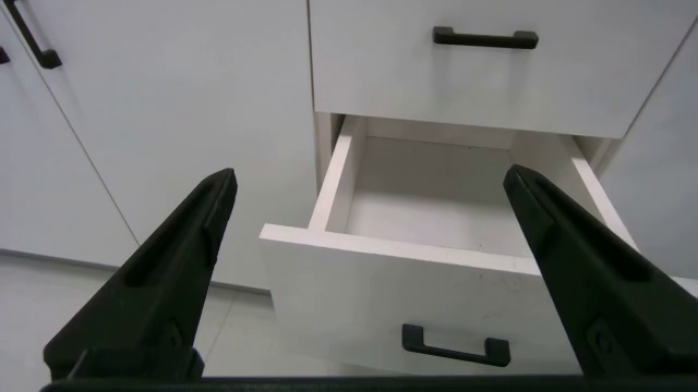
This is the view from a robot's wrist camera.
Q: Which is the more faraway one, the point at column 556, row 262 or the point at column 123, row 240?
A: It's the point at column 123, row 240.
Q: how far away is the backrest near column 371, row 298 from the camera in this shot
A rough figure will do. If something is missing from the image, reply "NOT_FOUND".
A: NOT_FOUND
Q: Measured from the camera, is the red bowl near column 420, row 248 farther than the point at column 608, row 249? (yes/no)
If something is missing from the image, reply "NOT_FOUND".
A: NOT_FOUND
